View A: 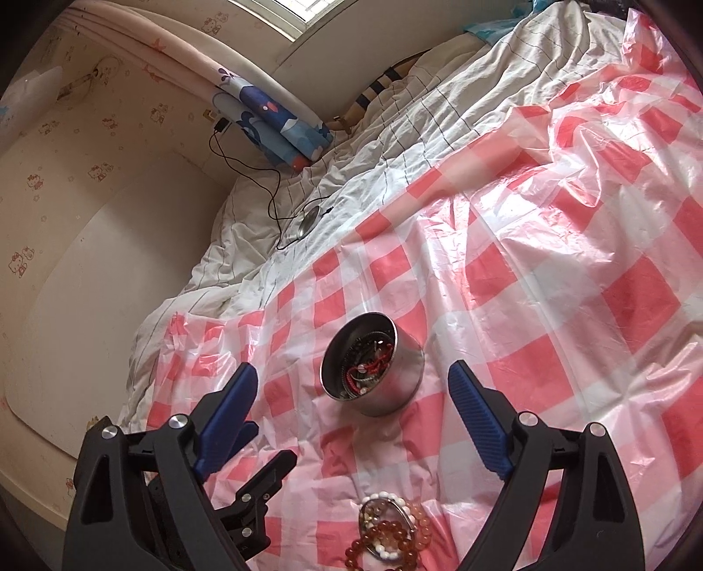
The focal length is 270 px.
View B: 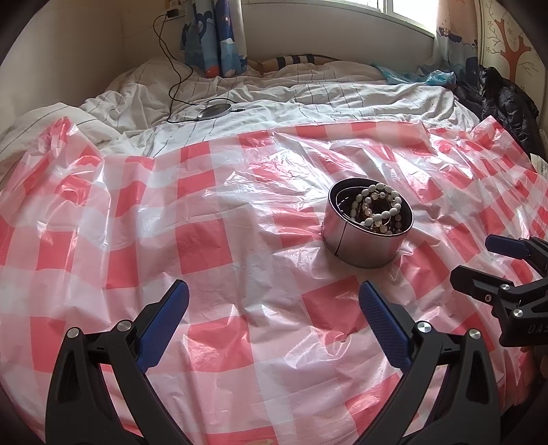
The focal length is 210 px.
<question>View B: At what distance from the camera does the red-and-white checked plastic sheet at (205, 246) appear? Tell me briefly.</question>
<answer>It's about 8.6 inches away.</answer>
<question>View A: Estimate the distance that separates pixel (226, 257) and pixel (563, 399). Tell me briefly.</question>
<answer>My estimate is 32.9 inches.</answer>
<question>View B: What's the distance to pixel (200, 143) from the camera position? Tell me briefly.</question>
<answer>14.6 inches from the camera.</answer>
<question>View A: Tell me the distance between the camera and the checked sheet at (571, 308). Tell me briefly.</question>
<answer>Approximately 6.1 inches.</answer>
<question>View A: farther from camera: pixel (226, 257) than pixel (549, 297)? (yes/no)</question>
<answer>Yes</answer>
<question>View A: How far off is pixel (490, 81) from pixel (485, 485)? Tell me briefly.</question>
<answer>Approximately 26.4 inches.</answer>
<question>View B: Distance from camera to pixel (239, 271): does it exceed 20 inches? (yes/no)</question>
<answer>No</answer>
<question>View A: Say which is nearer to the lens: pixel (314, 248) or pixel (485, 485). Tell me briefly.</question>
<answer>Pixel (485, 485), I think.</answer>
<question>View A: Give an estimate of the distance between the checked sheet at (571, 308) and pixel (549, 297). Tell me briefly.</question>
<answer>Roughly 0.9 inches in a straight line.</answer>
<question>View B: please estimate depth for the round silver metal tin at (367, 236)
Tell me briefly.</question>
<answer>Looks like 6.9 inches.</answer>
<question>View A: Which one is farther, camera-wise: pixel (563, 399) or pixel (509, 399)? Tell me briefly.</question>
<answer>Farther: pixel (509, 399)</answer>
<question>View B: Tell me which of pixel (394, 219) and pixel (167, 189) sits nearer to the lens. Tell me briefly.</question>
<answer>The nearer one is pixel (394, 219).</answer>
